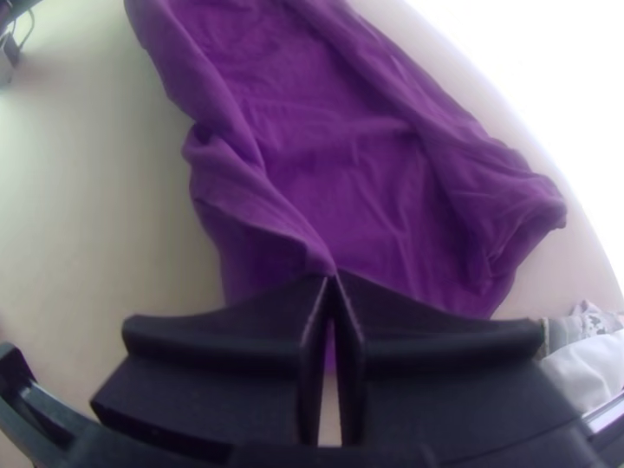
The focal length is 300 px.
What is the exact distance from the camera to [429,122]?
0.827 feet

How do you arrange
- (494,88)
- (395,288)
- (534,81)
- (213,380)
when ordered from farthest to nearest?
(534,81), (494,88), (395,288), (213,380)

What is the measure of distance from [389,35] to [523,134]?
237mm

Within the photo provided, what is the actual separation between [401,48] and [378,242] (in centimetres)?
26.3

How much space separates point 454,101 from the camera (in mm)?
291

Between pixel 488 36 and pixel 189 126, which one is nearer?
pixel 189 126

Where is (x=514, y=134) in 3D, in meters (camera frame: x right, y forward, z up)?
(0.273, 0.318, 0.128)

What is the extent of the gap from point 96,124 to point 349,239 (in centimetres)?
27.6

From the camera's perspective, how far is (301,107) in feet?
0.84

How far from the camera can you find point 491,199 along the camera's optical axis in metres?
0.22

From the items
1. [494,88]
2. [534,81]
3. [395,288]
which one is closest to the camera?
[395,288]

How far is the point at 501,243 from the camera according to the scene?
0.22 m

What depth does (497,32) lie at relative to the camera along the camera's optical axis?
1.446 ft

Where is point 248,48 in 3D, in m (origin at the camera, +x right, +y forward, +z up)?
(-0.072, 0.268, 0.195)

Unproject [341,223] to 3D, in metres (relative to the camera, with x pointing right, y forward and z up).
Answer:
(0.023, 0.233, 0.008)

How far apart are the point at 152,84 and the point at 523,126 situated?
482mm

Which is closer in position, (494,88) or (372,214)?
(372,214)

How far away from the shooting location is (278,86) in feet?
0.85

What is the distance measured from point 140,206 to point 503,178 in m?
0.32

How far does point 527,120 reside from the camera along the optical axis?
13.28 inches

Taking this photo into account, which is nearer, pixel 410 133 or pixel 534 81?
pixel 410 133

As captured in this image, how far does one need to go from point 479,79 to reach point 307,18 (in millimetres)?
261

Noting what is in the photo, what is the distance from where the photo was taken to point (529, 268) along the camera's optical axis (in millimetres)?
262
